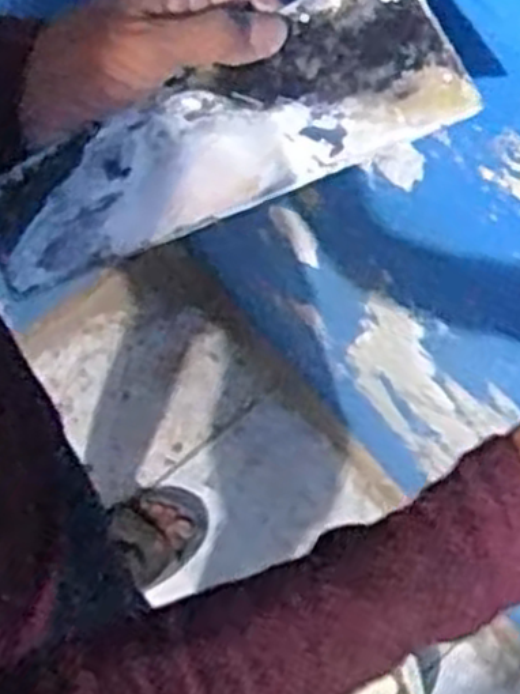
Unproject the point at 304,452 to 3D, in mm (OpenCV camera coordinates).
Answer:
(61, 138, 1462)

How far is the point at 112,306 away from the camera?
1.547 metres

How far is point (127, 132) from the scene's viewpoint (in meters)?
0.455

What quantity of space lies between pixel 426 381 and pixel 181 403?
2.024 feet

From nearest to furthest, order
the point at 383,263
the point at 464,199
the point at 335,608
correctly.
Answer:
the point at 335,608
the point at 464,199
the point at 383,263

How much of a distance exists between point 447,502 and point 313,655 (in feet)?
0.235

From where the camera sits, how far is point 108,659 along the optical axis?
40.2cm

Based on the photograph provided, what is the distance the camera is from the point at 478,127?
1.770 feet

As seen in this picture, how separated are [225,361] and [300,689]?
112.7 cm

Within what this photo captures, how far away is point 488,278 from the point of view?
674 millimetres

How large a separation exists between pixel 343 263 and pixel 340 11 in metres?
0.464

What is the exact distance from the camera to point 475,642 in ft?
4.487

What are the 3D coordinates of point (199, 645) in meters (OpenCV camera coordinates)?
(-0.020, 0.105, 0.402)

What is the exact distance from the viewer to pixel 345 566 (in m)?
0.406

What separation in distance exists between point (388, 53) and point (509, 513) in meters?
0.199

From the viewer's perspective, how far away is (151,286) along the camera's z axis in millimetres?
1548

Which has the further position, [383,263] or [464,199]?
[383,263]

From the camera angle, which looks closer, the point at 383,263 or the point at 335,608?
the point at 335,608

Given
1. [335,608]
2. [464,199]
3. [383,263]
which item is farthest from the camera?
[383,263]

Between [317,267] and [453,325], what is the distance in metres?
0.234

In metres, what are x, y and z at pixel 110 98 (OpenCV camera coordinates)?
(-0.062, -0.103, 0.437)

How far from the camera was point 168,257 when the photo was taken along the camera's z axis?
1.547 m
